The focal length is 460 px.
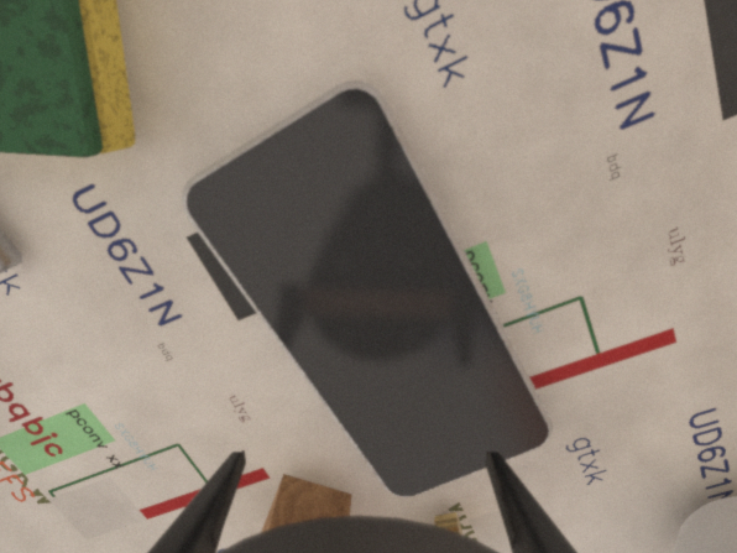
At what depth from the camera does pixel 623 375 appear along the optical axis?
0.541ft

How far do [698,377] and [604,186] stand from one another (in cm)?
8.2

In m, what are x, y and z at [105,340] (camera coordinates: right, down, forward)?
(-0.095, 0.023, 0.168)

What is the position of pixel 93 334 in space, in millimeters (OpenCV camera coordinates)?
(-98, 21, 167)

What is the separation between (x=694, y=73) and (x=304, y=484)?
0.190 metres

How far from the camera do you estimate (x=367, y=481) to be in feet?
0.617

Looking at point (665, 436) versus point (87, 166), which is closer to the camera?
point (87, 166)

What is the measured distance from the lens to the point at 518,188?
5.58 inches

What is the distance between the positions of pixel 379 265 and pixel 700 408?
0.132m

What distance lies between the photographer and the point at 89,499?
19.7 cm

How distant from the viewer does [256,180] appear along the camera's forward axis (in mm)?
136

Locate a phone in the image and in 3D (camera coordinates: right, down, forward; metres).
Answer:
(369, 291), at (0.000, 0.005, 0.147)

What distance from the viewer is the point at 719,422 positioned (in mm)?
171

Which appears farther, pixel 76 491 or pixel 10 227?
pixel 76 491

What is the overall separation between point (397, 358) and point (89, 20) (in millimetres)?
126

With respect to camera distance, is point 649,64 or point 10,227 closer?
point 649,64

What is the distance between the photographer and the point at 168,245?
6.02 inches

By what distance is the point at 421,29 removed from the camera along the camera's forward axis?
127 mm
